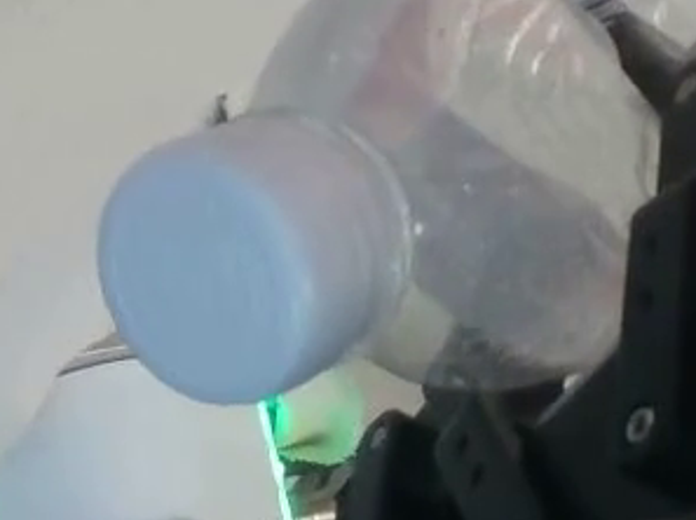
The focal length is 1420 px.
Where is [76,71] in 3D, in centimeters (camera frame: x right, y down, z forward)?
(-9.5, -6.6, 51.5)

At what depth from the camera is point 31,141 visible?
1.778ft

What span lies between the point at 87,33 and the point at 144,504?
24.9 centimetres

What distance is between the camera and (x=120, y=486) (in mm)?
661

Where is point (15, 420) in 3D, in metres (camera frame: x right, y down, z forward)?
(-0.152, 0.074, 0.660)

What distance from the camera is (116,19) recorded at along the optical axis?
0.50m

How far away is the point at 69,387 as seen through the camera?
2.189 feet

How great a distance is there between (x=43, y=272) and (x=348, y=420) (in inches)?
7.37

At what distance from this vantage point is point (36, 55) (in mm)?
501

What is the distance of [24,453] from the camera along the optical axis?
671mm

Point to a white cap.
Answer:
[235,251]

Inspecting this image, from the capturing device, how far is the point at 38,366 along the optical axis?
0.64 meters

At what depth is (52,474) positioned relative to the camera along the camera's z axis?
66.6 cm

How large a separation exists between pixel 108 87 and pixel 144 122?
2.7 centimetres
